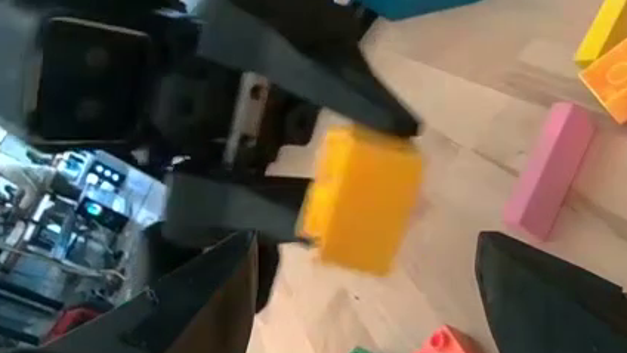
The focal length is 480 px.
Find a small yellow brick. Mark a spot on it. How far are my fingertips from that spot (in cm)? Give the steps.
Where the fingertips would meet: at (374, 253), depth ≈ 11.0 cm
Small yellow brick: at (367, 177), depth ≈ 11.4 cm
Ahead = object depth - fingertip depth = 11.4 - 11.0 = 0.4 cm
Right of the fingertips ≈ -0.1 cm
Down from the fingertips ≈ -1.7 cm
Total distance = √(ahead² + right² + down²) = √(0.4² + (-0.1)² + (-1.7)²) = 1.7 cm
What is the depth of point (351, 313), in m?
0.347
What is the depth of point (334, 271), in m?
0.391
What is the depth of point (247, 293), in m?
0.086
